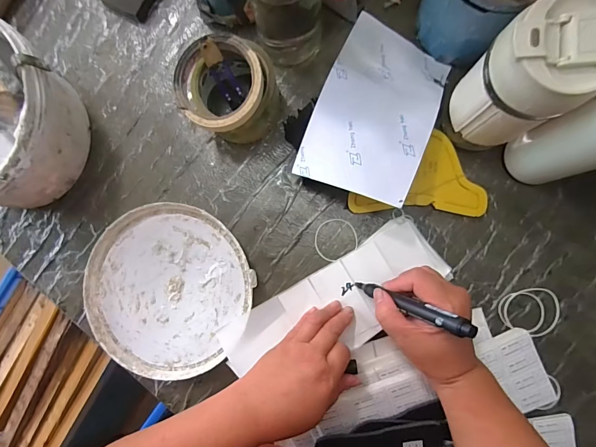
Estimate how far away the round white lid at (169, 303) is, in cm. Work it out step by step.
Edge pixels: (169, 202), (169, 382)
True size ≈ 22.7 cm
Size in pixels = 382 - 202 = 180 px
Focal length ≈ 340 px
Distance from the camera = focal length * true size / size in pixels = 340 * 22.7 / 180 = 42.9 cm
